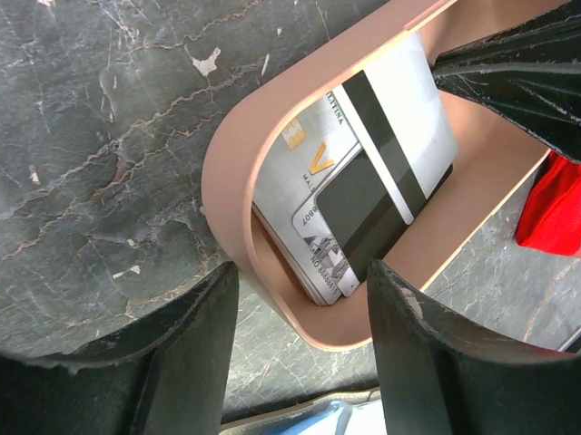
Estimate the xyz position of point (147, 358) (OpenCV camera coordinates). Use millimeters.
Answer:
(-23, 23, 65)

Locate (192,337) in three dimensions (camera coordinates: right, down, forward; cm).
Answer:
(-2.2, 2.7, 8.7)

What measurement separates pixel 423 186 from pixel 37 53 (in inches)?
6.36

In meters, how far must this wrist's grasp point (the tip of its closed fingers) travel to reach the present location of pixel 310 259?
0.010

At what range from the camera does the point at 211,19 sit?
0.131 metres

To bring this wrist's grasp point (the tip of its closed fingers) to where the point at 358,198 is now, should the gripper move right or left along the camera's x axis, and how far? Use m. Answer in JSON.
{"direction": "right", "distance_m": 0.024}

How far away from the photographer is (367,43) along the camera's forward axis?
0.126 meters

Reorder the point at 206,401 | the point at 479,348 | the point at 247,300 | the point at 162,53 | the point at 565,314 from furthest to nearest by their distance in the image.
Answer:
the point at 565,314 > the point at 247,300 > the point at 162,53 > the point at 206,401 > the point at 479,348

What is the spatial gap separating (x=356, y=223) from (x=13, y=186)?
121 mm

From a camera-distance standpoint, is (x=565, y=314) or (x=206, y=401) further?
(x=565, y=314)

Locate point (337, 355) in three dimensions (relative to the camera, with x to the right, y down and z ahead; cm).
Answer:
(2.6, 7.6, 21.6)

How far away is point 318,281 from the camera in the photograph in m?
0.164

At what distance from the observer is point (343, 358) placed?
8.65 inches

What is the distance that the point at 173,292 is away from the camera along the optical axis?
15.1 cm

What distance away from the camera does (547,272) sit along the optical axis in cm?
35.4

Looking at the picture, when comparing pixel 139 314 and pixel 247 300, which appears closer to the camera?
pixel 139 314

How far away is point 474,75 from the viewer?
164mm

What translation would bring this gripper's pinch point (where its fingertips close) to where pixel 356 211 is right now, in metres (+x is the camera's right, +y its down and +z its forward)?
(0.024, -0.022, 0.018)

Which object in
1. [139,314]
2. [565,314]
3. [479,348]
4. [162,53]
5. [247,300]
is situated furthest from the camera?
[565,314]

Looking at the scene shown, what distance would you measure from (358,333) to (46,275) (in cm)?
11.4

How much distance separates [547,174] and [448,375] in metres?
0.278

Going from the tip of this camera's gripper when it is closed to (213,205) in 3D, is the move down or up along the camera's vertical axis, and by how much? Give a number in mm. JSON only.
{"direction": "up", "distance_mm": 23}

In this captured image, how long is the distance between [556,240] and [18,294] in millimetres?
368

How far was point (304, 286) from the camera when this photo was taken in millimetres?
161

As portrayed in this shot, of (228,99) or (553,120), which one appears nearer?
(228,99)

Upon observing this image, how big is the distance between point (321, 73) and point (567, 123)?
0.115 meters

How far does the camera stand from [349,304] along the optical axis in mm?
173
